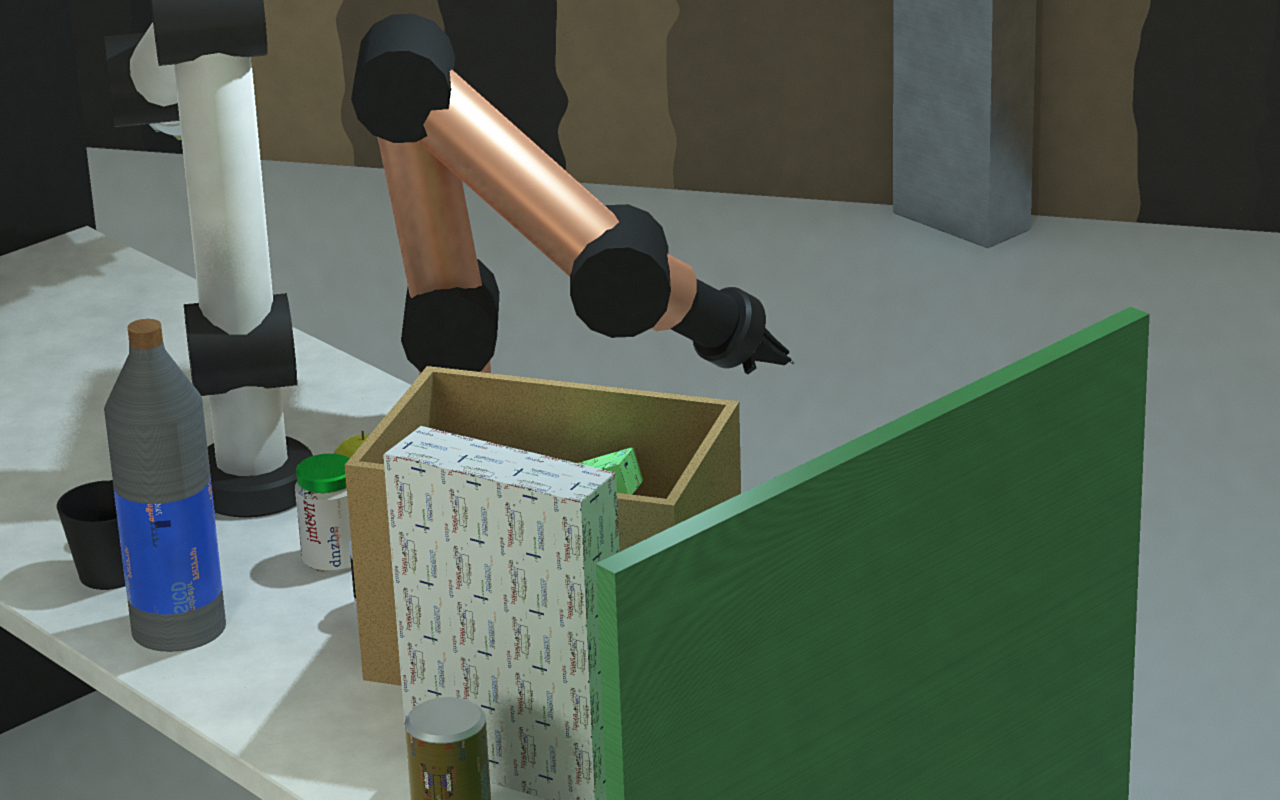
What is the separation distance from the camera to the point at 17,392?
341.0 cm

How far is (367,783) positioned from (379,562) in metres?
0.204

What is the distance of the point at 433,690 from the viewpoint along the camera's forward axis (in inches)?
106.14

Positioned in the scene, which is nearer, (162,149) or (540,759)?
(540,759)

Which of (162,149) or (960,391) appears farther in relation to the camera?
(162,149)

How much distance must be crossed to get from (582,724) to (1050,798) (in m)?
0.409

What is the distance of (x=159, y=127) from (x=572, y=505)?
0.990 meters

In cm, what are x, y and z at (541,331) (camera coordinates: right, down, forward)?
(-15.4, -10.7, 495.3)

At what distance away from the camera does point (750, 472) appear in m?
4.515

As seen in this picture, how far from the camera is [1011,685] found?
2.603m

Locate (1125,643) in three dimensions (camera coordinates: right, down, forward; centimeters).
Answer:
(41.3, 20.7, 270.0)

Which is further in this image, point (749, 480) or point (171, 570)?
point (749, 480)

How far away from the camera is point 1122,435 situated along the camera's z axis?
2.599 metres

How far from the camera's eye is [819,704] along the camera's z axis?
7.983 ft

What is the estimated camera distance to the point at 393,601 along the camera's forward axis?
9.231ft

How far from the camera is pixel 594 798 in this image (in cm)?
265.3

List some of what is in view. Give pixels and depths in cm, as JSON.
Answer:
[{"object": "box", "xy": [505, 600], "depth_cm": 261.1}, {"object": "cup", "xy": [93, 534], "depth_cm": 298.5}]

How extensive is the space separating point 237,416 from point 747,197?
2.381m
